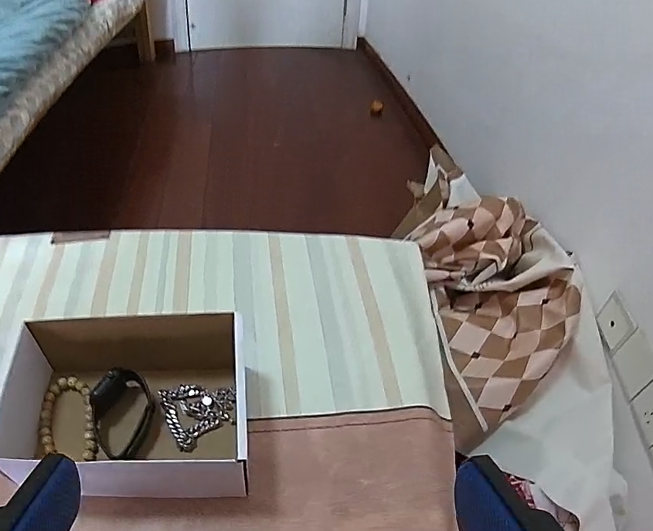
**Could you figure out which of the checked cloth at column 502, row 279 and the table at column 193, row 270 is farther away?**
The checked cloth.

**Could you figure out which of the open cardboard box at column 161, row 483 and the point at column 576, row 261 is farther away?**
The point at column 576, row 261.

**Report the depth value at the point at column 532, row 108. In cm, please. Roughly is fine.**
95cm.

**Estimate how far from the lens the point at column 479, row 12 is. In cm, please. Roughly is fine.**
111cm.

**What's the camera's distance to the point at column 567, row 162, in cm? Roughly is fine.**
84cm.

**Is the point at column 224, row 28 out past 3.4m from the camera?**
No.

